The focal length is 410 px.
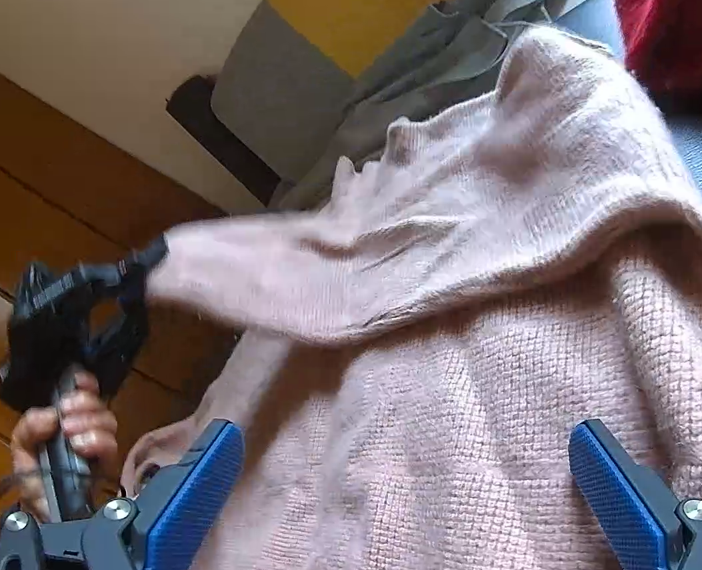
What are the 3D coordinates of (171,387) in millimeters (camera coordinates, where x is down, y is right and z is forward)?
(305, -556, 1144)

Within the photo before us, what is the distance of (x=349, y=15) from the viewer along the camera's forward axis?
78.2 cm

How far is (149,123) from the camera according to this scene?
1.273 metres

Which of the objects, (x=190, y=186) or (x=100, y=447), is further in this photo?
(x=190, y=186)

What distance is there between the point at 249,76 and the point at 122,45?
568mm

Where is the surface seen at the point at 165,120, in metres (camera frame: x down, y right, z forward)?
(-0.574, -0.667, 1.260)

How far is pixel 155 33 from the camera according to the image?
101.1cm

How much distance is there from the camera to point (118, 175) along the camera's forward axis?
1340mm

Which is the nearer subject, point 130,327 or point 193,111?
point 130,327

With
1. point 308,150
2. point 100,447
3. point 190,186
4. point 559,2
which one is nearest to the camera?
point 100,447

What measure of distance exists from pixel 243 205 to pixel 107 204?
1.729 feet

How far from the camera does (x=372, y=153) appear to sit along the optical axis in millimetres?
748

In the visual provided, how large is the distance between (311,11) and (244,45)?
0.208 m

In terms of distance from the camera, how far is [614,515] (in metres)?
0.074

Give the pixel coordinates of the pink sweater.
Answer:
[473, 435]

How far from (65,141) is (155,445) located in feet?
4.370

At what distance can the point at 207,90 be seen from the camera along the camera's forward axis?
3.652 feet

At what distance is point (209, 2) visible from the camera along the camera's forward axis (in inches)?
36.87
